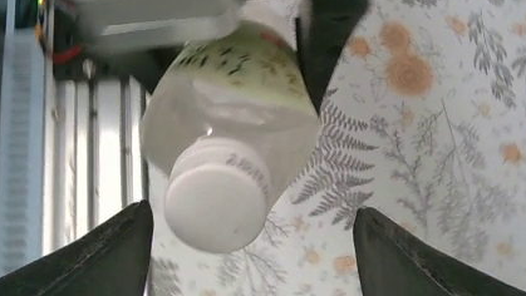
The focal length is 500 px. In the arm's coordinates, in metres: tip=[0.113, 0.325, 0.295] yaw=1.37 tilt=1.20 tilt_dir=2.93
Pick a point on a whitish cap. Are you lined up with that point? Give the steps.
Whitish cap: at (216, 203)
Spot straight below the gripper: (252, 216)
Gap right in the image ≈ -0.010 m
Gap up in the image ≈ 0.001 m
Image right, in the arm's axes = (cos(yaw), sin(yaw)) = (cos(1.37), sin(1.37)) = (0.199, 0.980)
Image up, in the arm's axes = (-sin(yaw), cos(yaw)) = (-0.980, 0.199)
Move = gap right × image right + gap up × image up = -0.010 × (0.199, 0.980) + 0.001 × (-0.980, 0.199) = (-0.003, -0.010) m
Target = tip + move = (0.113, 0.325) + (-0.003, -0.010) = (0.110, 0.315) m
Distance to move = √((-0.003)² + (-0.010)²) = 0.010 m
Lined up (within 0.02 m)? 0.010 < 0.02, so yes
